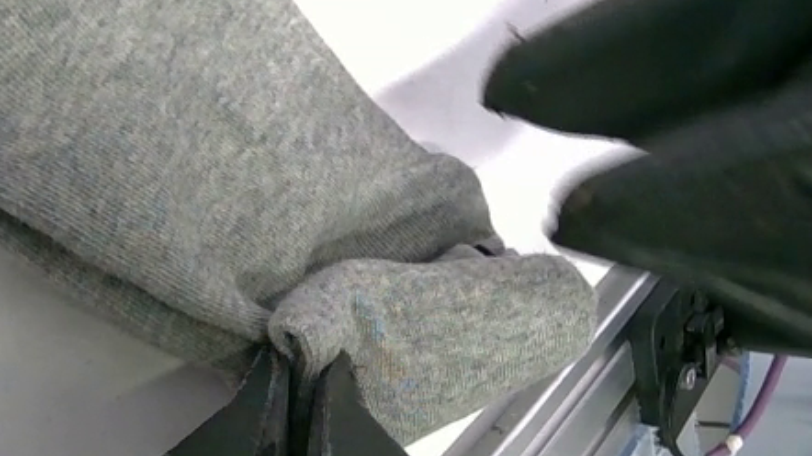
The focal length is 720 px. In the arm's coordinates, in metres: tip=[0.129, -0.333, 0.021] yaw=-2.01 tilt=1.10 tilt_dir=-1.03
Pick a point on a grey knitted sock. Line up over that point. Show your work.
Grey knitted sock: pixel (45, 17)
Where the gripper would land: (255, 354)
Gap right in the image: about -0.051 m
Gap up in the image: about 0.061 m
Image right, in the arm's axes = (cos(yaw), sin(yaw)) = (cos(-2.01), sin(-2.01)) = (-0.425, -0.905)
Image up, in the arm's axes = (-sin(yaw), cos(yaw)) = (0.905, -0.425)
Move = gap right * image right + gap up * image up = -0.051 * (-0.425, -0.905) + 0.061 * (0.905, -0.425) = (0.077, 0.020) m
Target = tip + move = (0.129, -0.333) + (0.077, 0.020) = (0.206, -0.313) m
Distance to move = sqrt(0.077^2 + 0.020^2) = 0.080 m
Already lined up (within 0.02 m)? 0.080 >= 0.02, so no
